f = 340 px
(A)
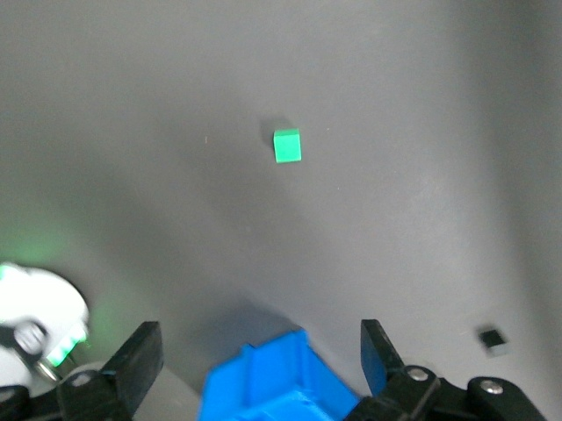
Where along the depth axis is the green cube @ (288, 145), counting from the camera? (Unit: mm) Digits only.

485

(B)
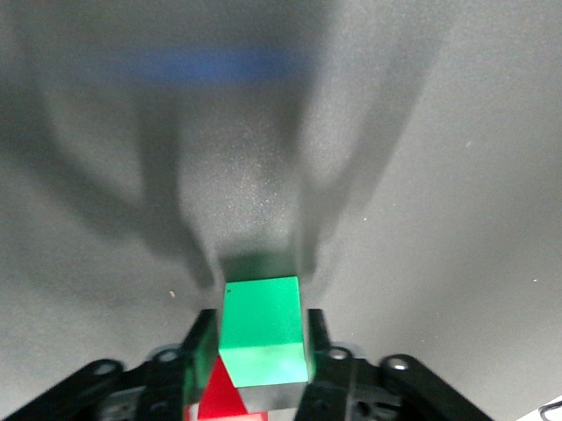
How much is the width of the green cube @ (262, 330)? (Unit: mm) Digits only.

34

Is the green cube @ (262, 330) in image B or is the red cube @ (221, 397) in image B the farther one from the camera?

red cube

